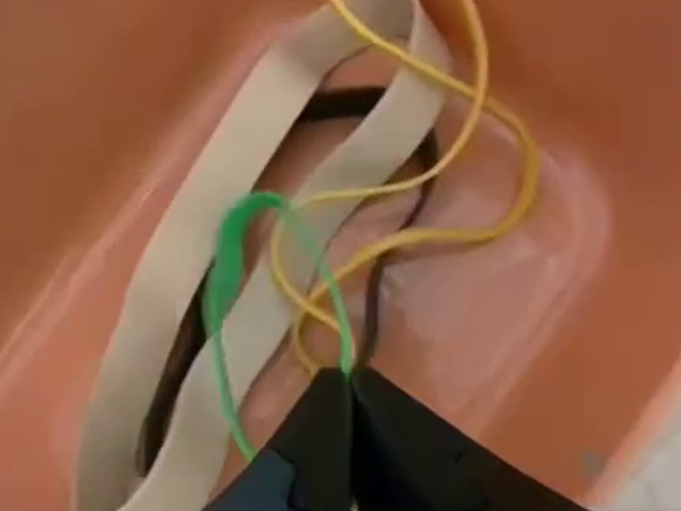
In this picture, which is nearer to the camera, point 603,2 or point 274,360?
point 603,2

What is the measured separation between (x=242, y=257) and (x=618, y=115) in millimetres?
94

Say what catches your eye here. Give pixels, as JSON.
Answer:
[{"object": "tan band", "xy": [242, 145]}, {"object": "thin yellow rubber band", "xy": [478, 116]}, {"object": "green band", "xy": [240, 414]}]

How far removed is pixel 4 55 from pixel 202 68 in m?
0.056

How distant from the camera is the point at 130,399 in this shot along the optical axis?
0.142 m

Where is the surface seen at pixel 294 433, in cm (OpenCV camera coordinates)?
(-0.6, 2.3, 7.7)

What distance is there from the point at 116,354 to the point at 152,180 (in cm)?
4.8

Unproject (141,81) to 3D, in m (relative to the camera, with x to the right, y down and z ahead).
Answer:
(-0.049, -0.043, 0.146)

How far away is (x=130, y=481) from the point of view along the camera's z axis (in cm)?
13.7

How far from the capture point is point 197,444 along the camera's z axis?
13.3 cm

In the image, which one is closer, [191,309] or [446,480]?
[446,480]

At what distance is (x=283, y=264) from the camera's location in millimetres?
149

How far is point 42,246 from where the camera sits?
5.84 inches

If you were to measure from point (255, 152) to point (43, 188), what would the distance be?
0.051 meters

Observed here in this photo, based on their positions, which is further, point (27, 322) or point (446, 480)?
point (27, 322)

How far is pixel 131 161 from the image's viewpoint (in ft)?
0.518

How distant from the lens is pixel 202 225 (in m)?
0.146

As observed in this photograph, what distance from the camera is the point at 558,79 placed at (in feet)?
0.488
